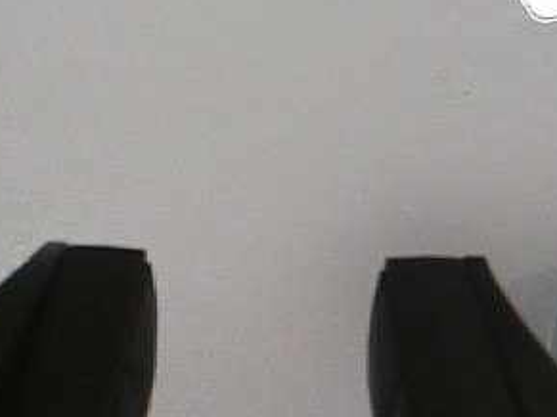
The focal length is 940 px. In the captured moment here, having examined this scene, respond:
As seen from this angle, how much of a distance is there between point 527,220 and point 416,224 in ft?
0.179

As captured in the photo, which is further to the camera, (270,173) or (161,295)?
(270,173)

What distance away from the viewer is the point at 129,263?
11.4cm

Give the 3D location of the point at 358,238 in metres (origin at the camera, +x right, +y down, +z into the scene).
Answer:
(0.038, 0.014, 0.453)

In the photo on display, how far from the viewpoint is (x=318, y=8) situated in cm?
56.0

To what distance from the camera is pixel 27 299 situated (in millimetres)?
102

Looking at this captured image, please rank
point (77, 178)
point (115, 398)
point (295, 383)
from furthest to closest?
point (77, 178), point (295, 383), point (115, 398)

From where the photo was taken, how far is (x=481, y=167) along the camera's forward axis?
0.483 metres

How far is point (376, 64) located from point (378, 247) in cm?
13.0

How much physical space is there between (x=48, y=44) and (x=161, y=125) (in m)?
0.094

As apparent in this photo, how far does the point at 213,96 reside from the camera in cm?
51.2

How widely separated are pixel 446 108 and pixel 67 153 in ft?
0.668

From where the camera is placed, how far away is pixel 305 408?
0.399 metres

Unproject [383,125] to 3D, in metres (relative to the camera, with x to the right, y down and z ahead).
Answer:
(0.056, -0.044, 0.500)

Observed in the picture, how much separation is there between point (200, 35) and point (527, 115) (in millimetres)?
192

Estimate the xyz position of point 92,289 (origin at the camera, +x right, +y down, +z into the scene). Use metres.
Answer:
(-0.021, 0.009, 0.108)

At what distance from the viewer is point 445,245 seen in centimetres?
45.2

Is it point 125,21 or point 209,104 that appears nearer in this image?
point 209,104

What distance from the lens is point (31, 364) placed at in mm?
96

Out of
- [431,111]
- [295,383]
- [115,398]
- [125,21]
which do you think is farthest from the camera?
[125,21]

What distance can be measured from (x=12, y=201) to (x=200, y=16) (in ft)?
0.547

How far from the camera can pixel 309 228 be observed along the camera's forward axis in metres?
0.456

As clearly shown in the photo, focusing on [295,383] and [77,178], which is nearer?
[295,383]
